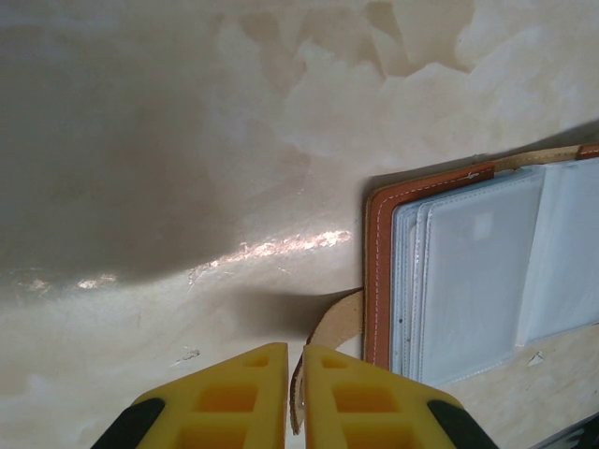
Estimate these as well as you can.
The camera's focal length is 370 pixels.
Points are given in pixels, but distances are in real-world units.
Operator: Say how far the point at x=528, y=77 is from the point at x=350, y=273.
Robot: approx. 9.9 cm
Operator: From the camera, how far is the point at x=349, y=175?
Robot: approx. 12.1 cm
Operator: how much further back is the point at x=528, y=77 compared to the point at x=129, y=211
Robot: approx. 3.7 cm
